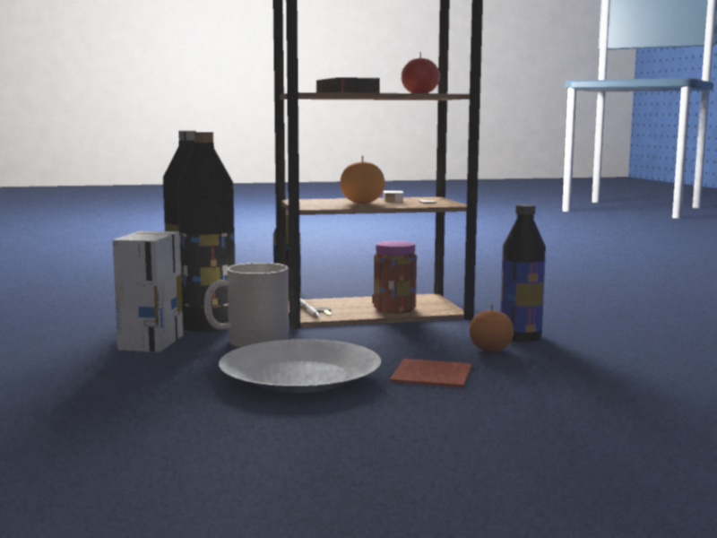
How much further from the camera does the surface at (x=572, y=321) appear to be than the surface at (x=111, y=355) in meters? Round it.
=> 0.2
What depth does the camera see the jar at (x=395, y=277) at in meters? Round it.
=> 1.4
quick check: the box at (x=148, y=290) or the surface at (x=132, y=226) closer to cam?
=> box at (x=148, y=290)
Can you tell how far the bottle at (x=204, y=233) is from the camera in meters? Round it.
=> 1.3
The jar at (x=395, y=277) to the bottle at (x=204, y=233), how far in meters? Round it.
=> 0.3
